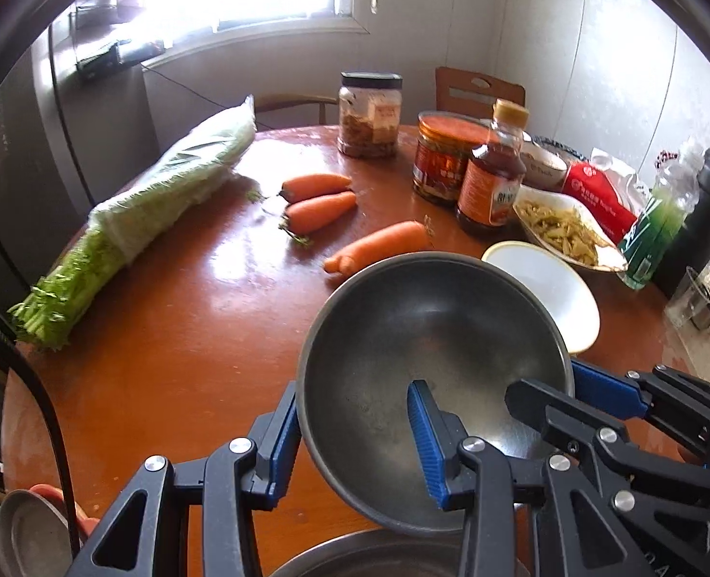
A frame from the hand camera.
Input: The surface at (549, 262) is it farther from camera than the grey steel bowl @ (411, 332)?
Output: Yes.
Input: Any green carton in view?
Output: No.
